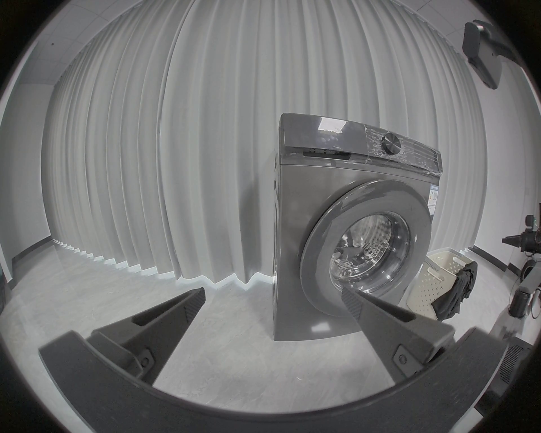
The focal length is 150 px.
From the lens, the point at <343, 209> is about 0.332 m away.
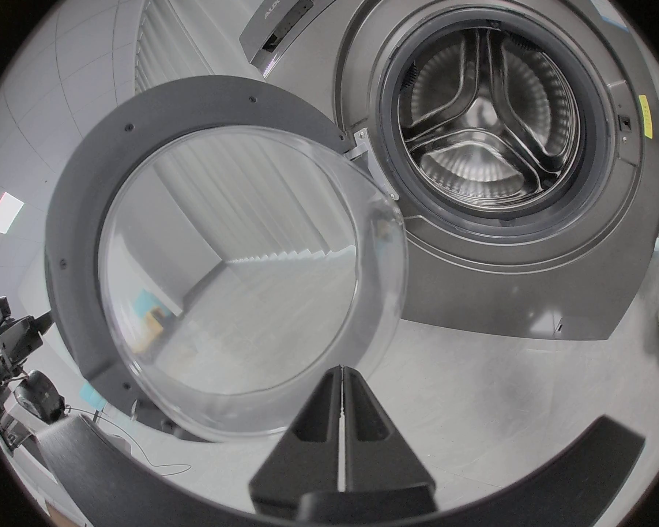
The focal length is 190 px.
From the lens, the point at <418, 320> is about 0.531 m away.
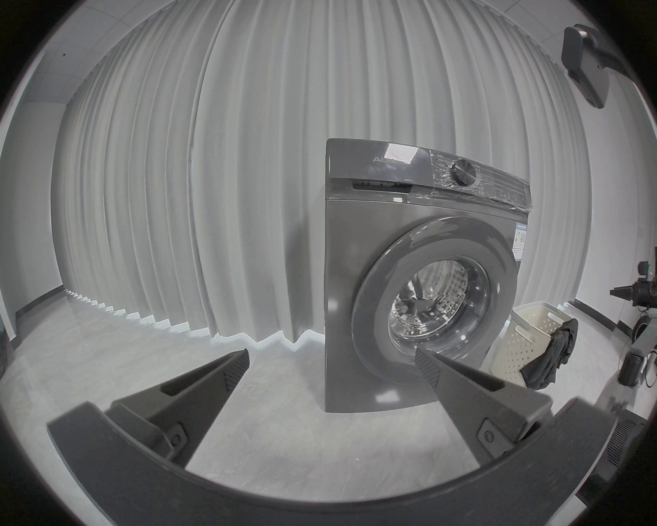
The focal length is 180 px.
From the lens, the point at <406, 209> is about 0.339 m away.
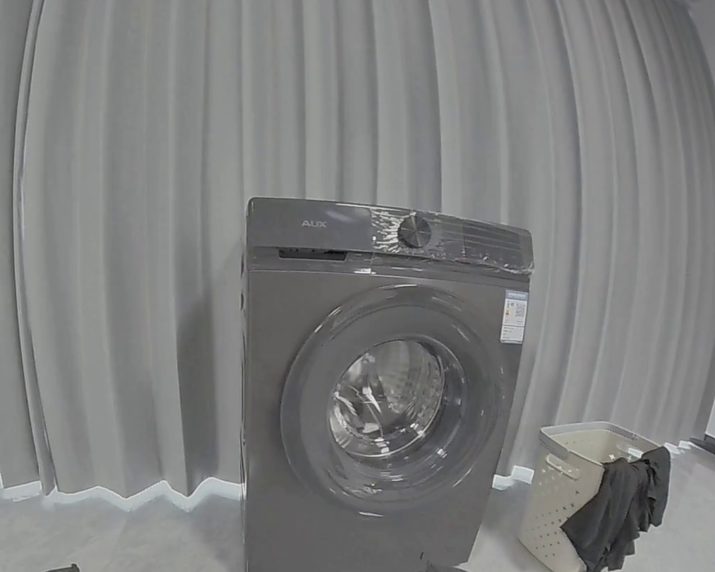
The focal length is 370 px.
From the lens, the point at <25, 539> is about 0.559 m away.
